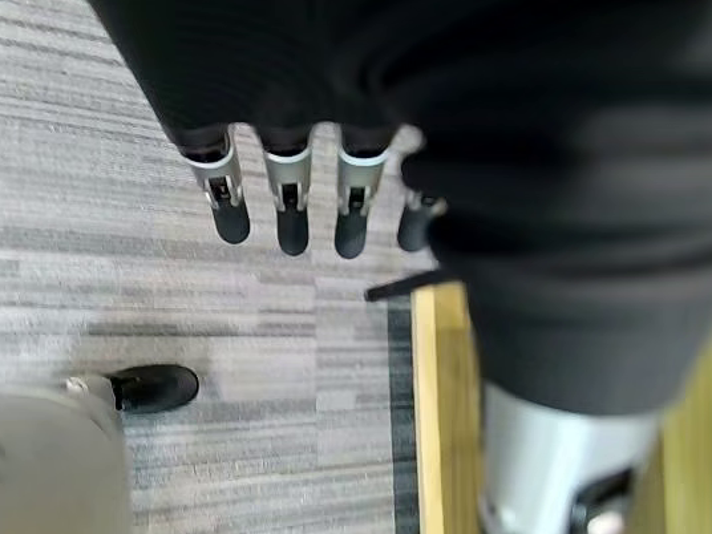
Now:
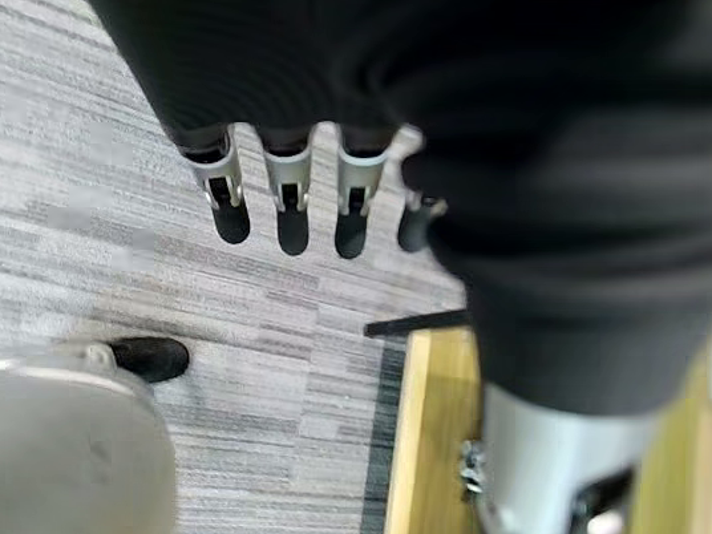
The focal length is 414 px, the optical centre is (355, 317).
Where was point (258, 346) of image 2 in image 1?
[261, 331]
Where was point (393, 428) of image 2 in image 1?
[411, 390]
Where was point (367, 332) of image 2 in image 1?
[368, 298]
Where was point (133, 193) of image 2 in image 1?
[104, 199]
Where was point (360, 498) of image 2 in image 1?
[389, 461]
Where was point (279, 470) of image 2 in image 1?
[305, 449]
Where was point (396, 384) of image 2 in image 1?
[406, 345]
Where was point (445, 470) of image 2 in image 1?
[468, 422]
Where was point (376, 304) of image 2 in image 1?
[373, 268]
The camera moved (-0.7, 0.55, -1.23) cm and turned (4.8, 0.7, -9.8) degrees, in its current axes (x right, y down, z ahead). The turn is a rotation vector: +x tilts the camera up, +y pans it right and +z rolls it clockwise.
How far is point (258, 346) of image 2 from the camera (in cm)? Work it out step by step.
Match in image 1: (261, 331)
Lens distortion: small
With the camera's turn undone = (261, 331) rotated by (-4.8, -0.7, 9.8) degrees = (251, 349)
Parallax in x = 251 − 258 = -7 px, too small to triangulate
Depth by eye ≈ 61.2 cm
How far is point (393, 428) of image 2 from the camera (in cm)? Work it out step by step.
Match in image 1: (411, 390)
Lens distortion: small
With the camera's turn undone = (411, 390) rotated by (-4.8, -0.7, 9.8) degrees = (390, 434)
Parallax in y = 434 − 428 = 6 px, too small to triangulate
Depth by eye ≈ 70.0 cm
